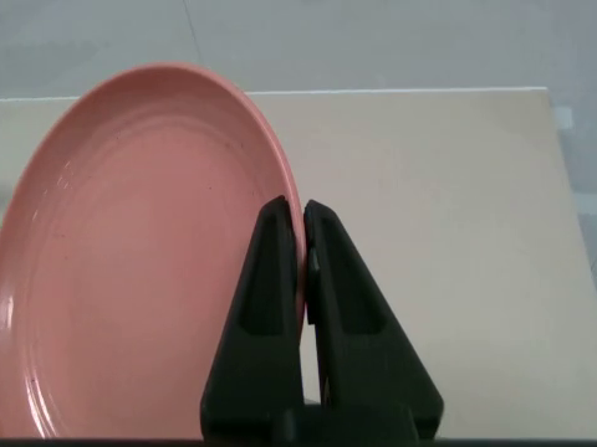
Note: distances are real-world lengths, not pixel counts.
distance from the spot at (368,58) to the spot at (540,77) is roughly 27 centimetres
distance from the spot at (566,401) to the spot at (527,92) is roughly 52 centimetres
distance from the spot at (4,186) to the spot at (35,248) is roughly 68 centimetres
